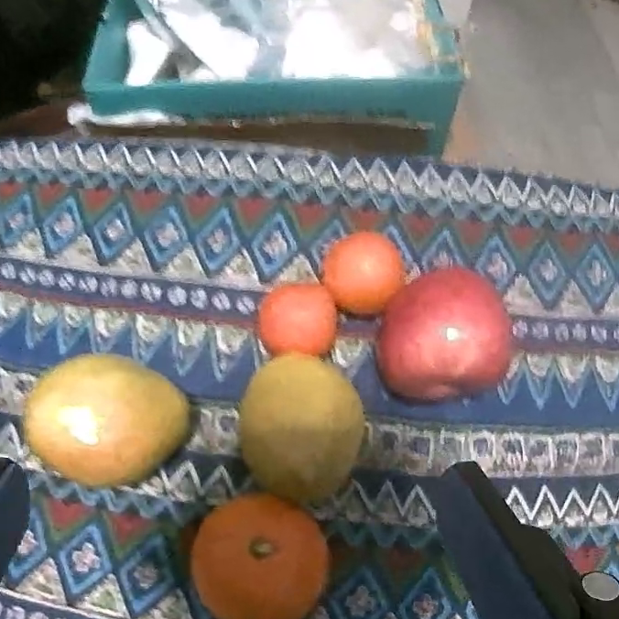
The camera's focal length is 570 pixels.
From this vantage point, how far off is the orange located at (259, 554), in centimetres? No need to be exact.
22
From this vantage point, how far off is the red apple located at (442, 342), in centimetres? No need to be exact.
25
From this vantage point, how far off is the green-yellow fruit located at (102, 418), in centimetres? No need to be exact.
25
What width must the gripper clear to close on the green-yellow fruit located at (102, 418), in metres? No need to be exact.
0.07
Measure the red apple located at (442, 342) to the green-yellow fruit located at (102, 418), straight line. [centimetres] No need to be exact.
16
